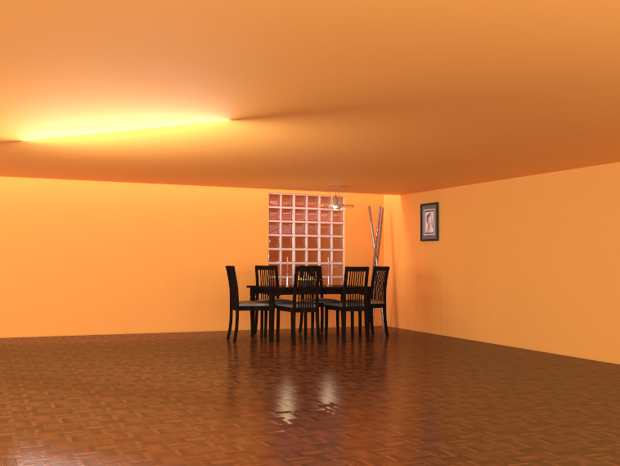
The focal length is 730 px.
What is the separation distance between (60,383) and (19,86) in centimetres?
227

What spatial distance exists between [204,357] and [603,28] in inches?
180

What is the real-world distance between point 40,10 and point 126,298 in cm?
618

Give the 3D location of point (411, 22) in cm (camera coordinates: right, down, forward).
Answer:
(36, -76, 263)

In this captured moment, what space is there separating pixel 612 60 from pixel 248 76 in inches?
62.6

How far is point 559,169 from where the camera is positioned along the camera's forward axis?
22.4 feet

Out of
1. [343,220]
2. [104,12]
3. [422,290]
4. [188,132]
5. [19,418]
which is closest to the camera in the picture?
[104,12]

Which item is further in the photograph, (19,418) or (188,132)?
(188,132)

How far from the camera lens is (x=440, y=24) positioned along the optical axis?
8.68ft

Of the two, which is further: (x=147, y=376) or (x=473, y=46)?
(x=147, y=376)

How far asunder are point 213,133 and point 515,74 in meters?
2.22

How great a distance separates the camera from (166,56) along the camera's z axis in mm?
3031

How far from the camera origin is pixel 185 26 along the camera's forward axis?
2.65 m

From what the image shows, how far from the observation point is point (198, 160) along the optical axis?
623cm

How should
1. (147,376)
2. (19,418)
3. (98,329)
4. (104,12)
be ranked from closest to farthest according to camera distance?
1. (104,12)
2. (19,418)
3. (147,376)
4. (98,329)

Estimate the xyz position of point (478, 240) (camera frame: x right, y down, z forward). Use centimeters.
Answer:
(184, 8, 799)

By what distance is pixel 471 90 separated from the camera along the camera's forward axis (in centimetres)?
367

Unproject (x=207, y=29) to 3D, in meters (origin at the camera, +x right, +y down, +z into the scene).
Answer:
(-0.38, -0.76, 2.68)

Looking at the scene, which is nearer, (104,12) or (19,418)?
(104,12)

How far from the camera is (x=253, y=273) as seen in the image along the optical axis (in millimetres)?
9014

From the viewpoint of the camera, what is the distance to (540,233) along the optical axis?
7148 mm

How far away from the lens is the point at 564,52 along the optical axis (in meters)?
3.02

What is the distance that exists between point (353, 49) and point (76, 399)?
279cm
